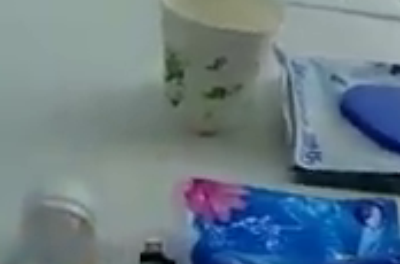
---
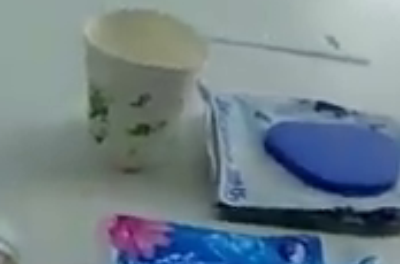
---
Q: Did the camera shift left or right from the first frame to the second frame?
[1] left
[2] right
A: [2] right
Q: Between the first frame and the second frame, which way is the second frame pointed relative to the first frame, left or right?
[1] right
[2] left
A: [1] right
